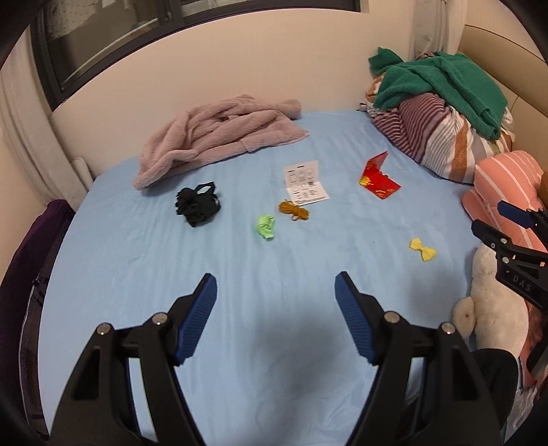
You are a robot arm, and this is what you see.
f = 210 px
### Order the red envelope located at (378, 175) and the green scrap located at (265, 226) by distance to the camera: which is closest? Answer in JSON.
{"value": "green scrap"}

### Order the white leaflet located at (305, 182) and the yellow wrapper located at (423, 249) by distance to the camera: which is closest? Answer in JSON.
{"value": "yellow wrapper"}

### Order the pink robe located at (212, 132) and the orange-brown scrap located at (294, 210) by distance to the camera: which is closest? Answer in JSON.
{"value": "orange-brown scrap"}

